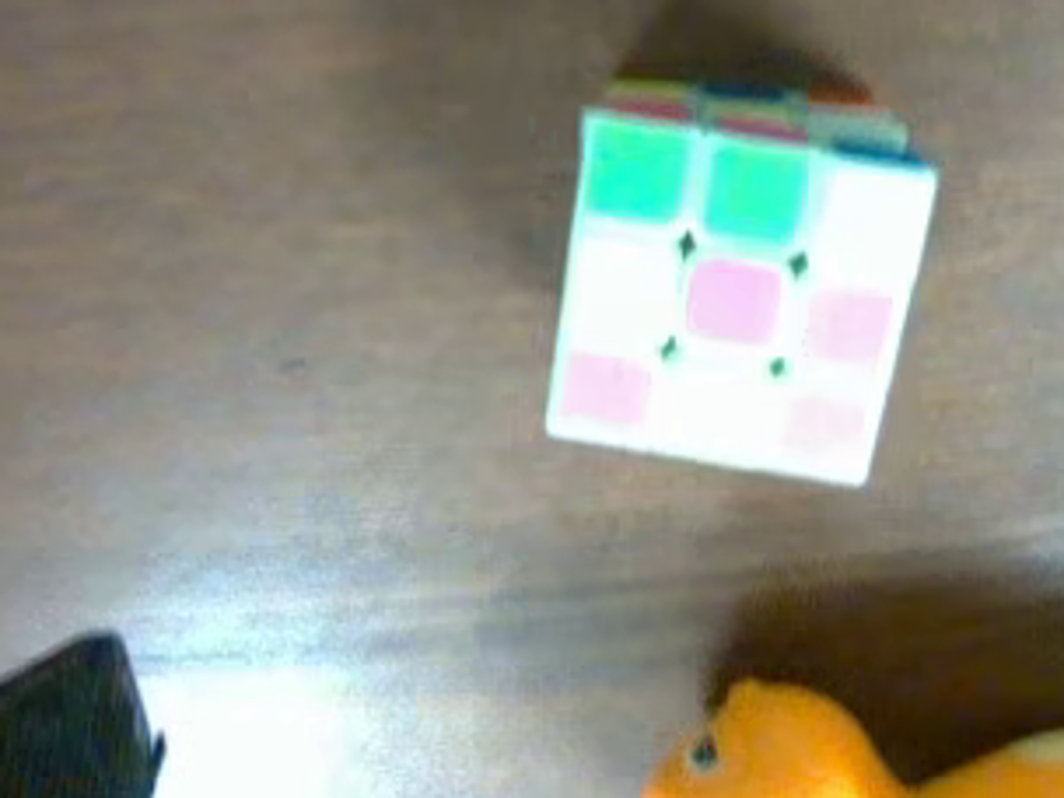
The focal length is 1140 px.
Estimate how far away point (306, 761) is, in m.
0.291
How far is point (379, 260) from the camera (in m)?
0.249
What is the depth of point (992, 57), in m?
0.230
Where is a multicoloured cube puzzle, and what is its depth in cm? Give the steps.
Location: (754, 183)
Opposite edges: (573, 242), (912, 294)
Span in the image = √((912 - 573)² + (294 - 242)²) = 343 px
Real span ≈ 5.6 cm
Distance from the camera = focal length · real span / span in the image = 1140 · 5.6 / 343 = 18.6 cm
